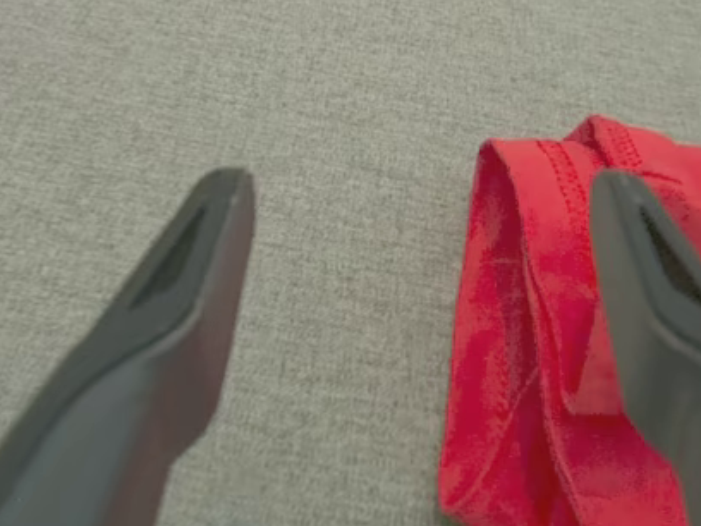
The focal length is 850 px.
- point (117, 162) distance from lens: 8 in
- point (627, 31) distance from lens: 11 in
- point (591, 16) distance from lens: 11 in
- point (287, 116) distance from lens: 9 in
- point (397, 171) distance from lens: 8 in
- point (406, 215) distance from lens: 8 in
